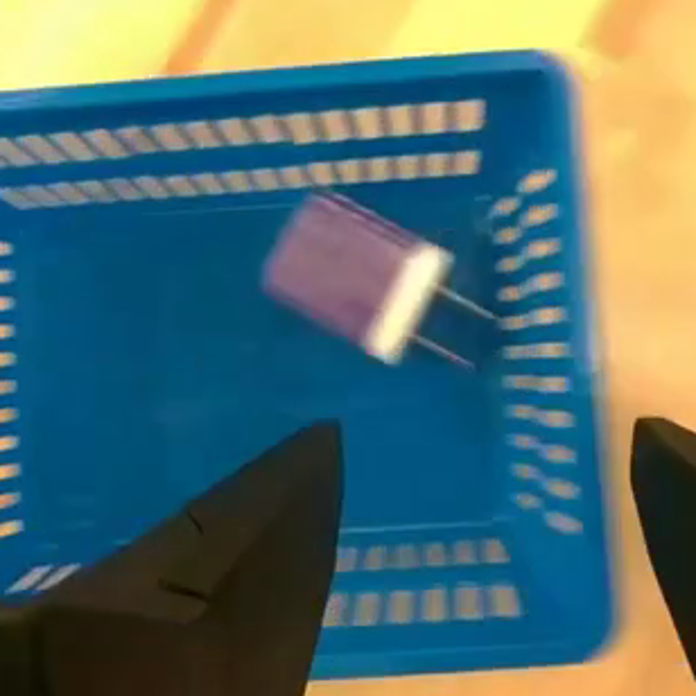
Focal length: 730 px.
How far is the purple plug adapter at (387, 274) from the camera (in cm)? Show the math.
True span ≈ 2.7 cm
Endpoints: (353, 339), (409, 234)
Span in pixels = √((409 - 353)² + (339 - 234)²) = 119 px
Depth = focal length · true span / span in pixels = 730 · 2.7 / 119 = 16.6 cm
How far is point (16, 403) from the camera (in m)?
0.187
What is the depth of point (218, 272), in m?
0.190
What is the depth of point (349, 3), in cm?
19.4
